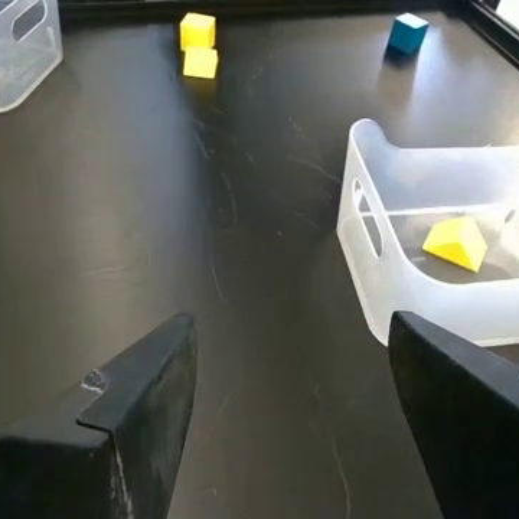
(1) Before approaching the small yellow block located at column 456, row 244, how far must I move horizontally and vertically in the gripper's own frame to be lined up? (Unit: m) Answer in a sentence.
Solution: It's 0.131 meters to the right and 0.054 meters down in the gripper's frame.
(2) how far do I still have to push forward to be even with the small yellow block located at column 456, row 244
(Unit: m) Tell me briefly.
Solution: About 0.224 meters along the axis.
